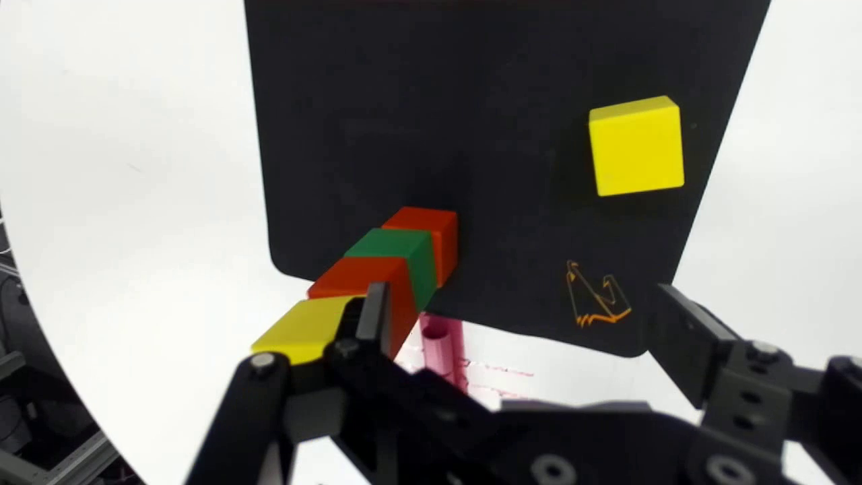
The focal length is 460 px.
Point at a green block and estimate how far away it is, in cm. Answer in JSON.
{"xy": [387, 243], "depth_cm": 32.8}
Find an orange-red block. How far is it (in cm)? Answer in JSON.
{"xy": [435, 221], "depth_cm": 36.9}
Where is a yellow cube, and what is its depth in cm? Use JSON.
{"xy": [636, 133], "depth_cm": 27.8}
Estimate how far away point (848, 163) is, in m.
0.292
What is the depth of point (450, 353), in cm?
44.4
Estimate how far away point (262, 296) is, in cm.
51.4
